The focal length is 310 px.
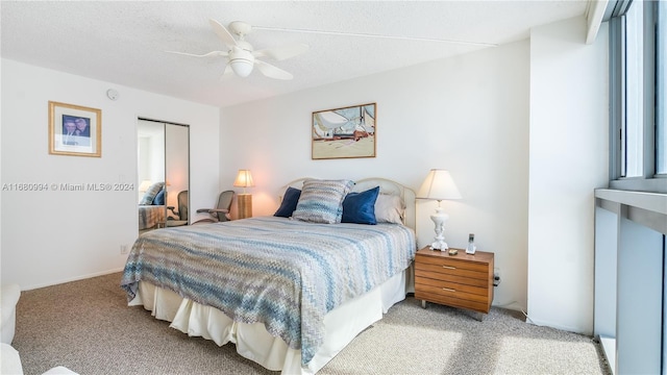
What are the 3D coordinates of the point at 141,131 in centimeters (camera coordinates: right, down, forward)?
(-273, -79, 434)

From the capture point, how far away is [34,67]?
3.39m

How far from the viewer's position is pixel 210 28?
2.54m

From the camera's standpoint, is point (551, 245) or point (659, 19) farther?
point (551, 245)

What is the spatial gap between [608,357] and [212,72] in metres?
4.34

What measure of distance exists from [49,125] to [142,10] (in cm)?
228

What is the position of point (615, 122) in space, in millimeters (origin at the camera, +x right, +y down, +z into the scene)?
(2090, -483, 2264)

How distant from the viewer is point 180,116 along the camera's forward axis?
4746mm

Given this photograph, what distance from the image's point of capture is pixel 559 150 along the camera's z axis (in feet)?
8.06

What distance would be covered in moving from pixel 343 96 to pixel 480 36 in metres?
1.68

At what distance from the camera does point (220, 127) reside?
5.31 metres

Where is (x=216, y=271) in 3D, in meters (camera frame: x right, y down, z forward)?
(-0.80, 0.57, 2.07)

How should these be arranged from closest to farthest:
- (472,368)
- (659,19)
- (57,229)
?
(659,19)
(472,368)
(57,229)

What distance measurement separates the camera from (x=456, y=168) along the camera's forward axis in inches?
123

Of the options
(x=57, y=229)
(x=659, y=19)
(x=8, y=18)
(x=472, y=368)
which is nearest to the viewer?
(x=659, y=19)

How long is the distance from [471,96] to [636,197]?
1892 mm

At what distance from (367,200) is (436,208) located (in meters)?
0.72

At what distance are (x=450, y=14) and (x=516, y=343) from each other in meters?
2.51

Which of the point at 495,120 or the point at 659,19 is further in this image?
the point at 495,120

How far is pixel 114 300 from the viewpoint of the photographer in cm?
302

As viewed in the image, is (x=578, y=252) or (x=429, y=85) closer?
(x=578, y=252)

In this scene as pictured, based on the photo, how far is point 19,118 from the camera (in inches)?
130

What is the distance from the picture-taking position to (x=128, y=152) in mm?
4160
